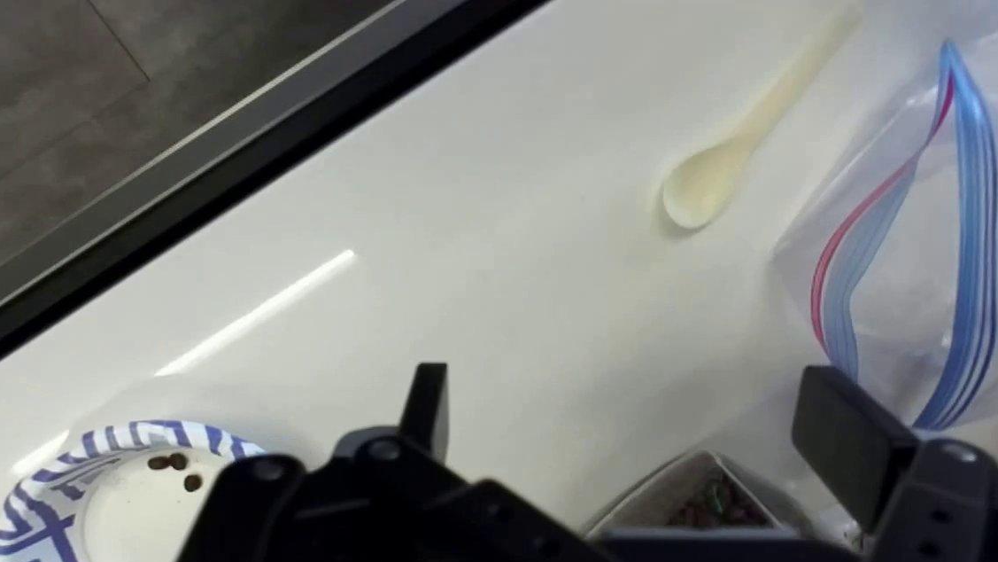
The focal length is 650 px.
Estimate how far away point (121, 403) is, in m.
0.333
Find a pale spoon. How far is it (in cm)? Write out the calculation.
Position in the image: (745, 141)
Edges: (669, 218), (838, 49)
Size in pixels = √((838 - 669)² + (218 - 49)²) = 239 px
True size ≈ 12.5 cm
Distance from the camera = focal length · true size / size in pixels = 650 · 12.5 / 239 = 34.0 cm
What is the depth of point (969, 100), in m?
0.301
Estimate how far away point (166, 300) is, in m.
0.322
